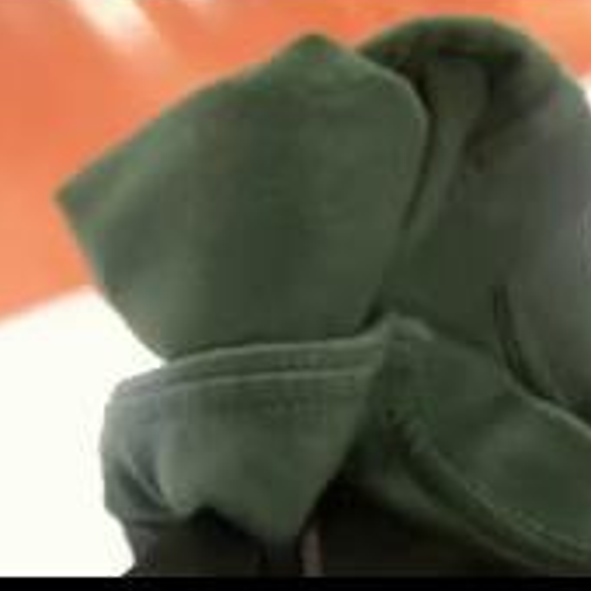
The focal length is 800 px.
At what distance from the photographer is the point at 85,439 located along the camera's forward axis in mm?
706

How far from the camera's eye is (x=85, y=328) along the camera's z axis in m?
0.773

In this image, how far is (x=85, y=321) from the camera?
77.8 centimetres

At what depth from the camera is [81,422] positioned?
0.719 meters

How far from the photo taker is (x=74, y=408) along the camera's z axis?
28.74 inches
